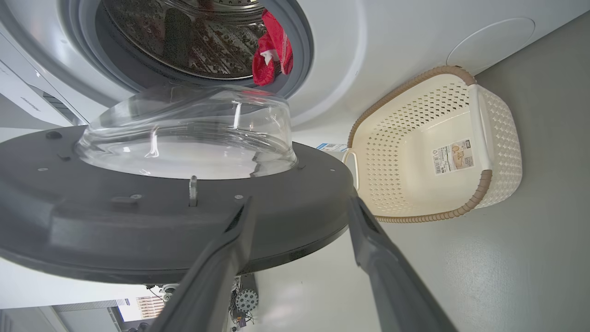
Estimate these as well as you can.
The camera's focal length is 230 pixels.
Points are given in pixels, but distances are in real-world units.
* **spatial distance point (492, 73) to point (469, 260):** 34 cm
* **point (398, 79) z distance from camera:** 39 cm
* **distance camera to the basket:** 27 cm
